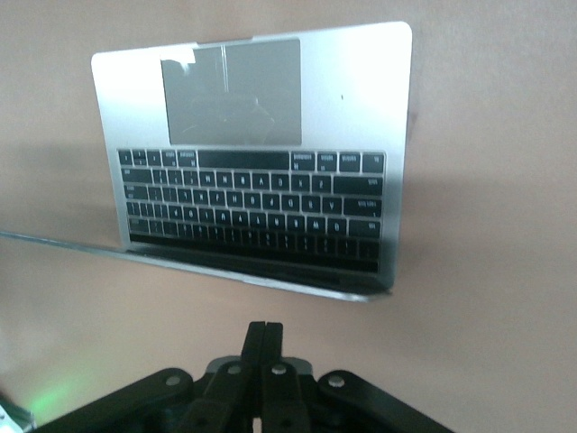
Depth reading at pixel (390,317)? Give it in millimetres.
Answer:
320
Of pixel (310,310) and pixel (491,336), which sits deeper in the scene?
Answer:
pixel (310,310)
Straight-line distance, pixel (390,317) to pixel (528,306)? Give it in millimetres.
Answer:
110
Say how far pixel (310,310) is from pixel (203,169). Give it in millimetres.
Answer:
174
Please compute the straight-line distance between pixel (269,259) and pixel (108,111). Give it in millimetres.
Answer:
228
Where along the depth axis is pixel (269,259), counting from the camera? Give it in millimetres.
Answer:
338
